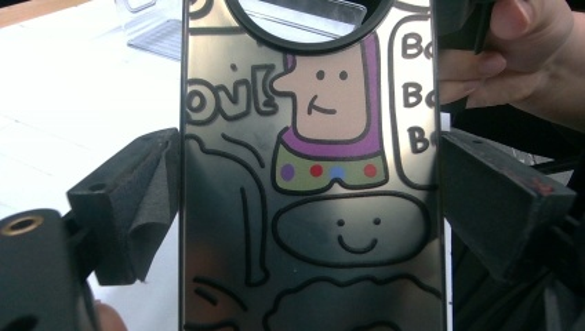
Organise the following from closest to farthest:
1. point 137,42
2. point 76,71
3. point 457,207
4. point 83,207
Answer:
1. point 83,207
2. point 457,207
3. point 76,71
4. point 137,42

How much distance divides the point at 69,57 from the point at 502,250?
0.396 metres

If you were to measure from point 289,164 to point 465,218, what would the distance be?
0.052m

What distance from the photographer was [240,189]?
8.9 centimetres

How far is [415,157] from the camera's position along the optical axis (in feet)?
0.294

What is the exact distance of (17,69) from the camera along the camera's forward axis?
0.285 meters

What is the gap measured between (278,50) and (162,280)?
0.144 metres

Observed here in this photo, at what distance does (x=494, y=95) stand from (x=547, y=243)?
7.25 inches

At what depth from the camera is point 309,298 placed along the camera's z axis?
88 millimetres

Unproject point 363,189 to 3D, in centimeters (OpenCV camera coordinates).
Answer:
(2.2, 0.7, 8.9)

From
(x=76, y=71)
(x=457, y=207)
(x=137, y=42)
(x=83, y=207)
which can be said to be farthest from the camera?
(x=137, y=42)

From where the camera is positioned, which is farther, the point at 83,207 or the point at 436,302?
the point at 436,302

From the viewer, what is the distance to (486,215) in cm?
7.6

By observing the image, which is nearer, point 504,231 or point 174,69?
point 504,231

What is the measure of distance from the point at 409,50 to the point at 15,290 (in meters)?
0.106

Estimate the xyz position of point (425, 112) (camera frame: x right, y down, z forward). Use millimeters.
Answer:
(41, -16, 90)

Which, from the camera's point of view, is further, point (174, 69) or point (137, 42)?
point (137, 42)

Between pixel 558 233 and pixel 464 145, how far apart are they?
0.030 metres

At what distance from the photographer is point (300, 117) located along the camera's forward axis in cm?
9.0

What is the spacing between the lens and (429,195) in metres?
0.089

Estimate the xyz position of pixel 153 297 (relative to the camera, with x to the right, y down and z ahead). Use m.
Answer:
(-0.075, 0.072, 0.161)

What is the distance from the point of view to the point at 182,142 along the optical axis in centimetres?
9.1

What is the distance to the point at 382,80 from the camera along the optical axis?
9.0 cm
